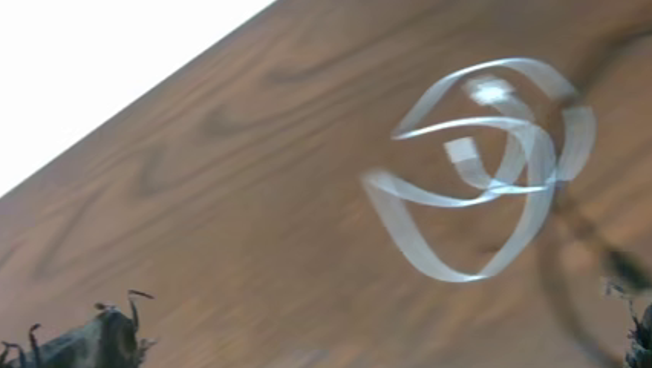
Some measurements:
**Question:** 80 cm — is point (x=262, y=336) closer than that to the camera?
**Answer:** yes

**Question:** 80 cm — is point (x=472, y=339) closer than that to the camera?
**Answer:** yes

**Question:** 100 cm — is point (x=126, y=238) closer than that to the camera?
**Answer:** yes

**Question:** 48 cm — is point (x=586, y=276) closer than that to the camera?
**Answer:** yes

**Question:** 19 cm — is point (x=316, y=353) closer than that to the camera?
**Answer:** no

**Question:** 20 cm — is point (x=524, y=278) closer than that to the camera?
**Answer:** no

